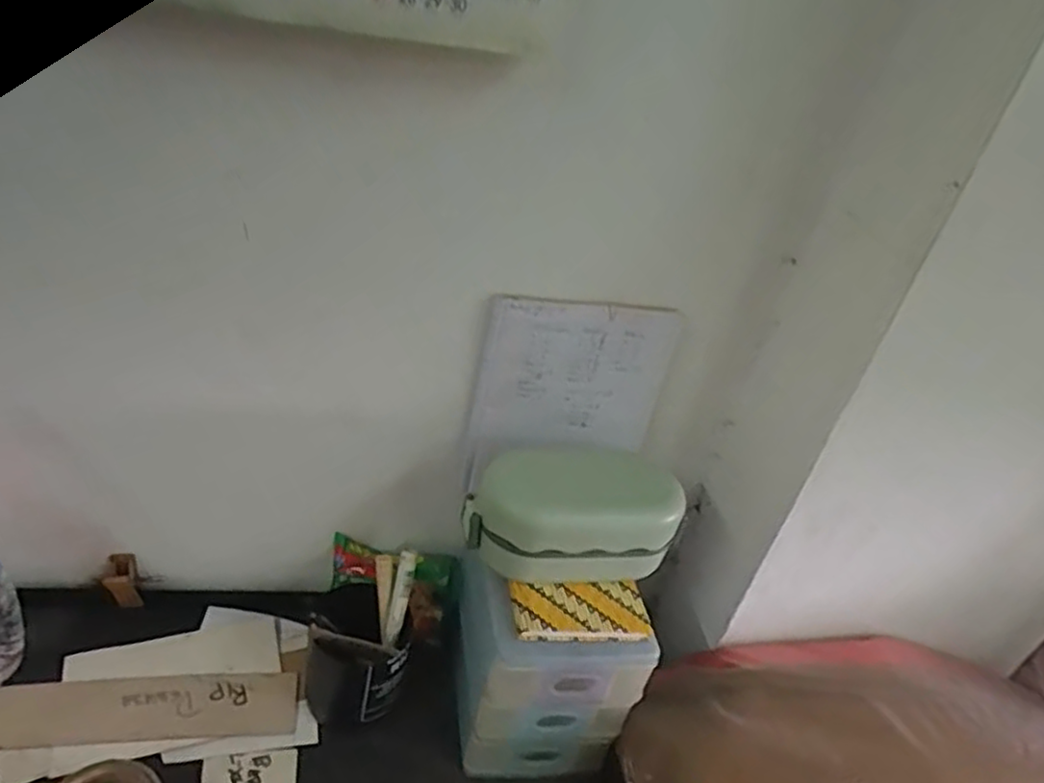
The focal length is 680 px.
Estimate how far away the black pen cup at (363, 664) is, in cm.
64.5
